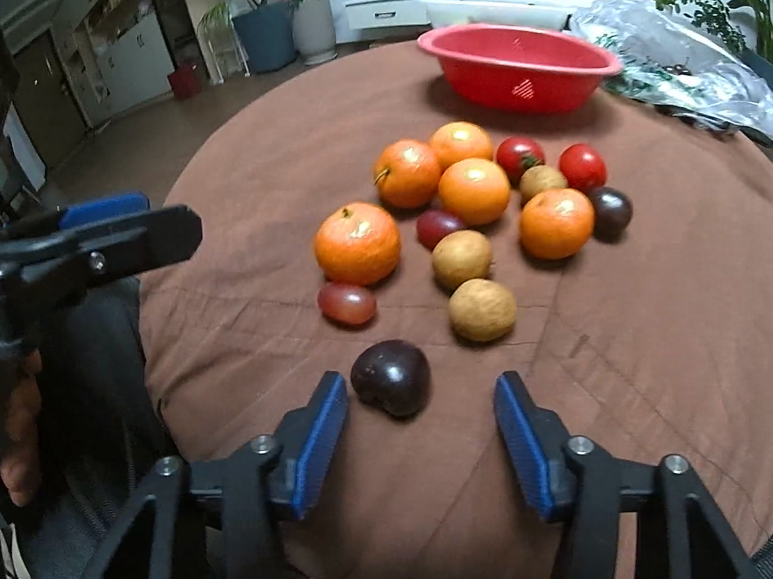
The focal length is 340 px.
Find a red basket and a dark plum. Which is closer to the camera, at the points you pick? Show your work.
Red basket: at (519, 68), depth ~ 20.5 cm
Dark plum: at (390, 378), depth ~ 11.8 cm
Comparison: 11.8 < 20.5
Closer to the camera: dark plum
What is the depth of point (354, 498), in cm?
10.7
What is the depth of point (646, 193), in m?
0.196
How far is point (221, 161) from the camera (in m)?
0.283
